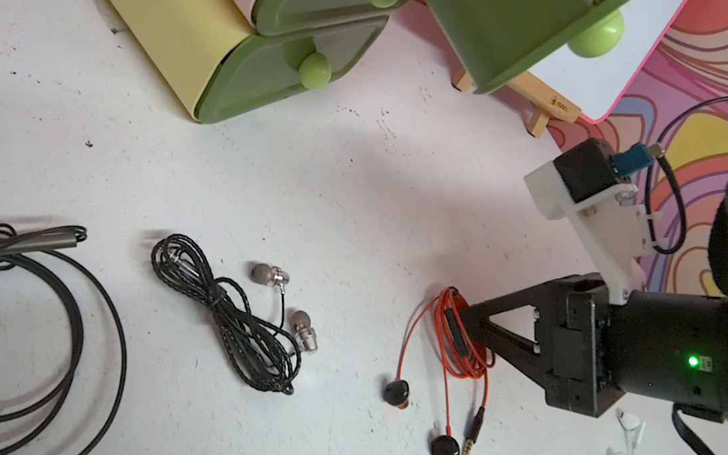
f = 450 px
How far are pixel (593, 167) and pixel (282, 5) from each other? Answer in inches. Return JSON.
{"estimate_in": 8.0}
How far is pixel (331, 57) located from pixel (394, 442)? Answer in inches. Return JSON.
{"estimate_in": 10.2}
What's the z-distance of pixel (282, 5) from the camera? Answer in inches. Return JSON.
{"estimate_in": 8.8}
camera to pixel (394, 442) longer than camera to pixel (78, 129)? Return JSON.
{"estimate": true}
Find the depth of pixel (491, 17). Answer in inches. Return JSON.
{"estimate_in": 7.2}
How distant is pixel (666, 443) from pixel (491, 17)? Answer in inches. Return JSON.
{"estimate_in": 18.8}
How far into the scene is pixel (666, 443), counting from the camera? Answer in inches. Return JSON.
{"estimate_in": 19.6}
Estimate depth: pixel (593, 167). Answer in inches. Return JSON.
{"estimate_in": 11.9}
